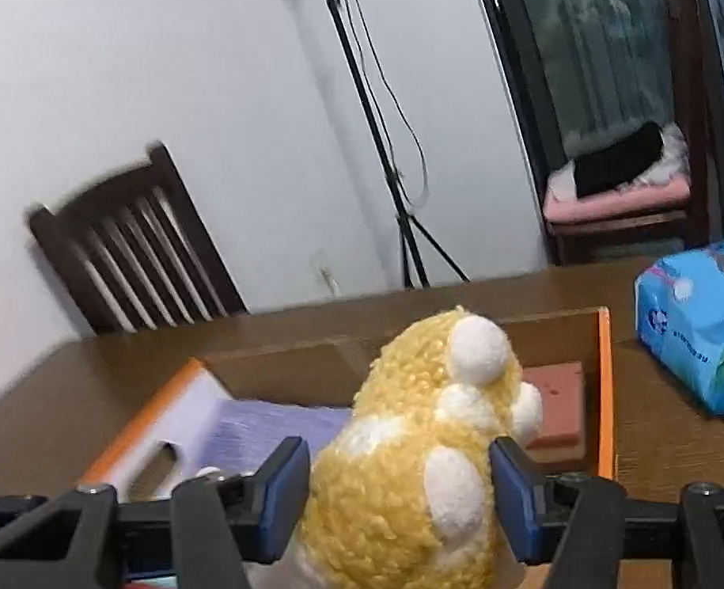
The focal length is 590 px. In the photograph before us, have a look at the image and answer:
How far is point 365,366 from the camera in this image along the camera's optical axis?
1.382 feet

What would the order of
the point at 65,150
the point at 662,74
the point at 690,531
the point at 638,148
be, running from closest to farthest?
the point at 690,531 < the point at 65,150 < the point at 638,148 < the point at 662,74

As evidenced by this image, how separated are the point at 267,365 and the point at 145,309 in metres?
0.700

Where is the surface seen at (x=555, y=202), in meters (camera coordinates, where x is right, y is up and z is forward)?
(0.510, 0.248, 1.498)

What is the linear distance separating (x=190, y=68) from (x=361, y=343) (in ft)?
3.845

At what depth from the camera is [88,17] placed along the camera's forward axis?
1.048 m

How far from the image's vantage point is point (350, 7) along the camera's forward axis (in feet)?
5.327

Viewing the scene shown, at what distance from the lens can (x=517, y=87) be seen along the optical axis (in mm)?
1699

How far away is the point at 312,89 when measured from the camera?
182.6cm

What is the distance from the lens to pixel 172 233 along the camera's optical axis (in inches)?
46.42

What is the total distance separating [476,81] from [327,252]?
0.689 metres

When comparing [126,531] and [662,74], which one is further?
[662,74]

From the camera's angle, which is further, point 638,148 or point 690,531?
point 638,148

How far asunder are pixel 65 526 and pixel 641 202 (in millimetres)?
1471

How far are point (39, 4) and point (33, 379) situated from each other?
720 millimetres

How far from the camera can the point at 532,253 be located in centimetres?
188.0

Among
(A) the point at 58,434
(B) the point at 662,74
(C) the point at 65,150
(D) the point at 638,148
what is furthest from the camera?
(B) the point at 662,74

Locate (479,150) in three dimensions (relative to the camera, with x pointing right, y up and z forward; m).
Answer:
(0.361, 0.447, 1.769)

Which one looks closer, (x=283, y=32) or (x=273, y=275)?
(x=273, y=275)

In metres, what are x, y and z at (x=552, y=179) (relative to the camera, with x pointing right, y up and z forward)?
(0.551, 0.338, 1.633)

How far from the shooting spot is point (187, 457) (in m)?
0.423

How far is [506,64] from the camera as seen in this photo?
5.477ft

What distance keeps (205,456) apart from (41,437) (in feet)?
1.164
